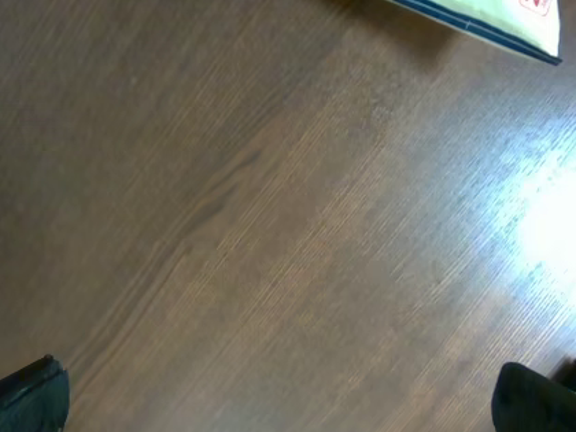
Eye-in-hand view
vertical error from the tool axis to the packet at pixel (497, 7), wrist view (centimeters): up by 8
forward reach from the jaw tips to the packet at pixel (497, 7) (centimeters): 23
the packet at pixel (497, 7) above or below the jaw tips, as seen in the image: above
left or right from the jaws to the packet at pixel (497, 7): right
